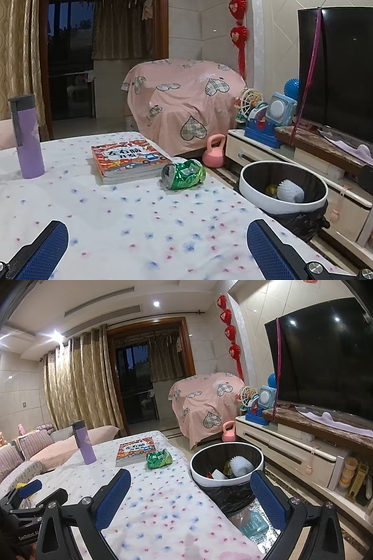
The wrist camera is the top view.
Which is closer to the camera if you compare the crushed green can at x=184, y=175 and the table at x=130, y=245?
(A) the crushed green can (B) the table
(B)
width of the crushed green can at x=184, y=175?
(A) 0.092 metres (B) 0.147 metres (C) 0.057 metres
(A)
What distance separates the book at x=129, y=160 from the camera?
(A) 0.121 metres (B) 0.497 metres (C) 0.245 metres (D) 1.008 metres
(B)
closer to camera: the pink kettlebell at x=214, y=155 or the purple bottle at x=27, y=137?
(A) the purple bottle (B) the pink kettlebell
(A)
